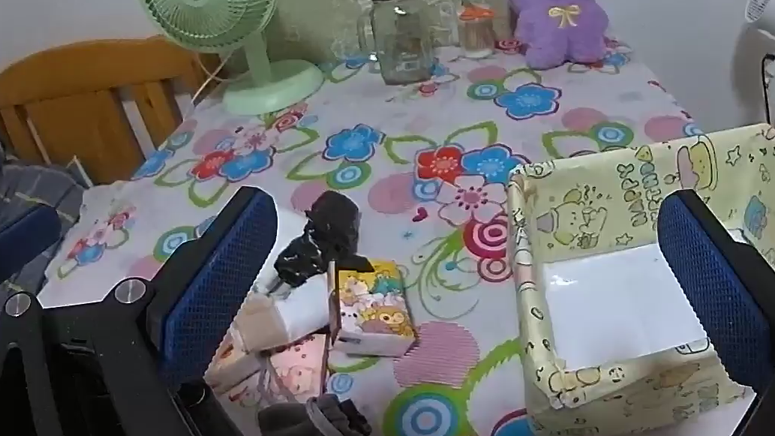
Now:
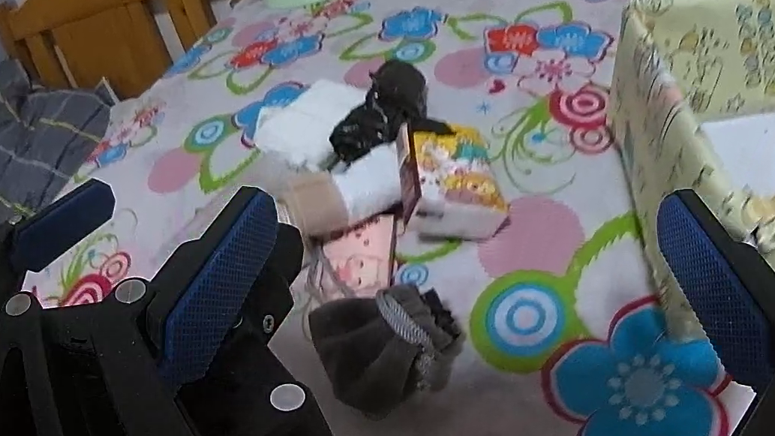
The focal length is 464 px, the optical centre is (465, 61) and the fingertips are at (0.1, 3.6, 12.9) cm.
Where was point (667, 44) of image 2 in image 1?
[551, 200]
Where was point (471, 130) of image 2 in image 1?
[388, 265]
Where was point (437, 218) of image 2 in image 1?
[355, 342]
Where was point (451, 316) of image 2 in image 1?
[365, 419]
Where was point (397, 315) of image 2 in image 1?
[320, 419]
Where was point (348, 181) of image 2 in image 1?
[288, 307]
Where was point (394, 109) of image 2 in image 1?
[326, 244]
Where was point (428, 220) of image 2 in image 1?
[348, 344]
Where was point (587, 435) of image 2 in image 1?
out of view
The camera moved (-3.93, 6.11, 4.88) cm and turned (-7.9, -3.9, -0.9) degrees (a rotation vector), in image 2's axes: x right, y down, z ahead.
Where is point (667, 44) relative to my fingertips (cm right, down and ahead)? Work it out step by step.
Same point in image 1: (551, 200)
Lens distortion: too large to triangulate
Depth ≈ 24.9 cm
Right of the camera ≈ 11.6 cm
Down from the camera ≈ -1.0 cm
Offset = (right, down, depth) − fingertips = (11.6, -1.0, 24.9) − (0.1, 3.6, 12.9) = (11.5, -4.6, 12.0) cm
If I closed now, would that point be between the fingertips? no
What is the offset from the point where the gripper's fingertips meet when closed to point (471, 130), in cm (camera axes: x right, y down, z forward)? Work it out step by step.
Same point in image 1: (388, 265)
Lens distortion: too large to triangulate
Depth ≈ 28.0 cm
Right of the camera = (x − centre x) × depth / focal length = (471 − 465) × 28.0 / 464 = 0.4 cm
Down from the camera = (y − centre y) × depth / focal length = (130 − 61) × 28.0 / 464 = 4.2 cm
Offset = (right, down, depth) − fingertips = (0.4, 4.2, 28.0) − (0.1, 3.6, 12.9) = (0.3, 0.6, 15.1) cm
If I closed now, would that point be between the fingertips? no
